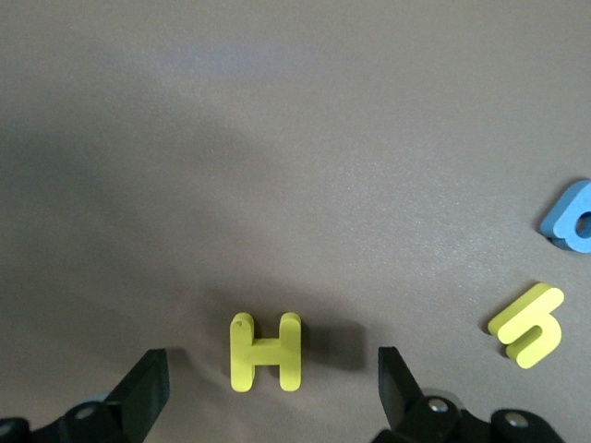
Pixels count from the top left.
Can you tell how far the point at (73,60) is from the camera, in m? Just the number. 0.147
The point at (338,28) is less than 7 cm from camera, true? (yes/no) No
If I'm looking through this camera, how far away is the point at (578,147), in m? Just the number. 0.156
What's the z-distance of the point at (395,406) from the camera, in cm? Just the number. 12.3
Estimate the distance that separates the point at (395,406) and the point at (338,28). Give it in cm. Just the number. 14.9
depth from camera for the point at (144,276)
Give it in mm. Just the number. 154
